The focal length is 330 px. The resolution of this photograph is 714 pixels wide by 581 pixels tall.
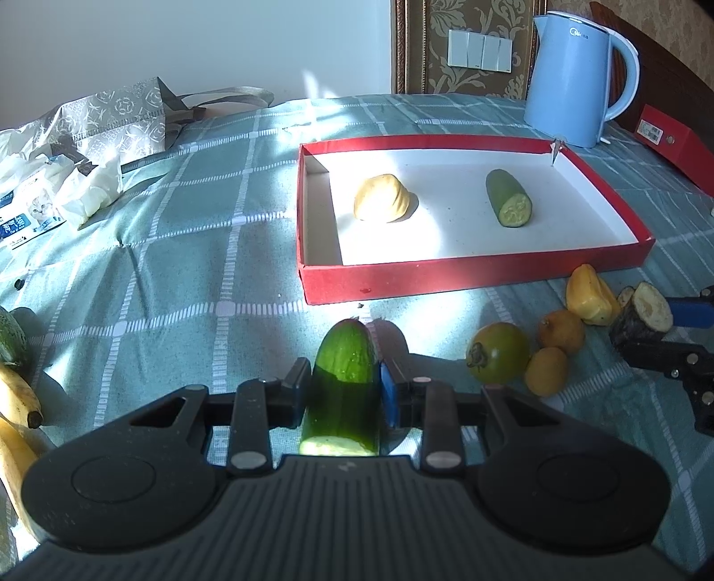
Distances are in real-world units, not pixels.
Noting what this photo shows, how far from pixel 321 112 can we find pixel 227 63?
1.006 feet

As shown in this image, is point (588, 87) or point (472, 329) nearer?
point (472, 329)

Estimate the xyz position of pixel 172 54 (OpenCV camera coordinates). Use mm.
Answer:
(-374, -495, 520)

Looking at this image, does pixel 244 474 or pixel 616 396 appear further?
pixel 616 396

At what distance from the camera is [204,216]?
0.289 m

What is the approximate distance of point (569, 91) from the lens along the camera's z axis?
383mm

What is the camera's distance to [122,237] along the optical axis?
0.910 feet

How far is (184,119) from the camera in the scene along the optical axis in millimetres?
508

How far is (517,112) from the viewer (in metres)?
0.515

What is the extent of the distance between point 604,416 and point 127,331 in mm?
318

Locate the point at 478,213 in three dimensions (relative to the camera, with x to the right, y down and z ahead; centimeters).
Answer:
(11.7, -6.1, 27.4)

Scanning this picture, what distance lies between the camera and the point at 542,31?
1.195 ft

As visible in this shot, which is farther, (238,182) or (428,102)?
(428,102)

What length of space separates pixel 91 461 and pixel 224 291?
176mm

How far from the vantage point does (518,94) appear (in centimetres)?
65.7

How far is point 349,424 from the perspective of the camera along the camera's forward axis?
0.114m

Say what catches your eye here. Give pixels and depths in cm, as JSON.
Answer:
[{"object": "cucumber", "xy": [346, 385], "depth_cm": 12.8}, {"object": "red box", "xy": [469, 279], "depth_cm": 21.0}]

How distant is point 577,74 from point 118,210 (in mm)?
688
